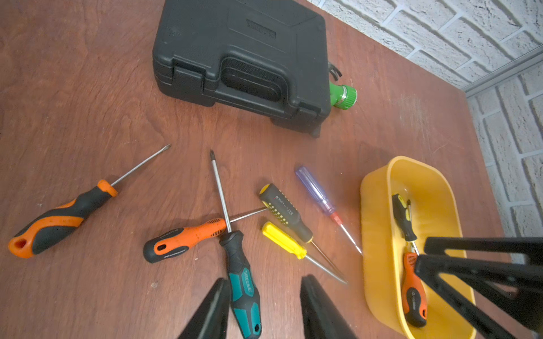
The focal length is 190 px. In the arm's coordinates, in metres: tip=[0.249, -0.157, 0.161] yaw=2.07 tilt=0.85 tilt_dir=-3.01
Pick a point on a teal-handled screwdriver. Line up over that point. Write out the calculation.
Teal-handled screwdriver: at (244, 293)
Spot straight below the gripper: (218, 257)
Gap right in the picture ~ 0.024 m
Gap up in the picture ~ -0.031 m
Picture right, in the arm's axes = (cos(yaw), sin(yaw)) = (cos(2.07), sin(2.07)) = (-0.479, 0.878)
Picture up, in the arm's axes = (-sin(yaw), cos(yaw)) = (-0.878, -0.479)
Move = gap right * picture right + gap up * picture up = 0.024 * (-0.479, 0.878) + (-0.031) * (-0.878, -0.479) = (0.016, 0.036) m
Target = tip + move = (0.249, -0.157) + (0.016, 0.036) = (0.265, -0.121) m
Length of the move = sqrt(0.016**2 + 0.036**2) = 0.039 m
Lined up before moving (within 0.02 m)? 0.039 >= 0.02, so no
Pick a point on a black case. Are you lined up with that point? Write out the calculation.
Black case: at (241, 53)
Spot straight below the gripper: (218, 257)
Gap right in the picture ~ 0.000 m
Gap up in the picture ~ 0.228 m
Picture right, in the arm's axes = (cos(yaw), sin(yaw)) = (cos(2.07), sin(2.07)) = (-0.479, 0.878)
Picture up, in the arm's axes = (-sin(yaw), cos(yaw)) = (-0.878, -0.479)
Move = gap right * picture right + gap up * picture up = 0.000 * (-0.479, 0.878) + 0.228 * (-0.878, -0.479) = (-0.200, -0.109) m
Target = tip + move = (0.249, -0.157) + (-0.200, -0.109) = (0.049, -0.266) m
Length of the move = sqrt((-0.200)**2 + (-0.109)**2) = 0.228 m
Lined up (within 0.02 m)? 0.228 >= 0.02, so no
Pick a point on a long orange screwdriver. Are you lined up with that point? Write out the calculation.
Long orange screwdriver: at (182, 240)
Spot straight below the gripper: (218, 257)
Gap right in the picture ~ -0.043 m
Gap up in the picture ~ 0.019 m
Picture right, in the arm's axes = (cos(yaw), sin(yaw)) = (cos(2.07), sin(2.07)) = (-0.479, 0.878)
Picture up, in the arm's axes = (-sin(yaw), cos(yaw)) = (-0.878, -0.479)
Move = gap right * picture right + gap up * picture up = -0.043 * (-0.479, 0.878) + 0.019 * (-0.878, -0.479) = (0.004, -0.047) m
Target = tip + move = (0.249, -0.157) + (0.004, -0.047) = (0.253, -0.204) m
Length of the move = sqrt(0.004**2 + (-0.047)**2) = 0.047 m
Lined up (within 0.02 m)? 0.047 >= 0.02, so no
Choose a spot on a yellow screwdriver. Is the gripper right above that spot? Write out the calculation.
Yellow screwdriver: at (283, 240)
Spot straight below the gripper: (218, 257)
Gap right in the picture ~ 0.079 m
Gap up in the picture ~ 0.019 m
Picture right, in the arm's axes = (cos(yaw), sin(yaw)) = (cos(2.07), sin(2.07)) = (-0.479, 0.878)
Picture up, in the arm's axes = (-sin(yaw), cos(yaw)) = (-0.878, -0.479)
Move = gap right * picture right + gap up * picture up = 0.079 * (-0.479, 0.878) + 0.019 * (-0.878, -0.479) = (-0.055, 0.060) m
Target = tip + move = (0.249, -0.157) + (-0.055, 0.060) = (0.194, -0.097) m
Length of the move = sqrt((-0.055)**2 + 0.060**2) = 0.081 m
Lined up (within 0.02 m)? 0.081 >= 0.02, so no
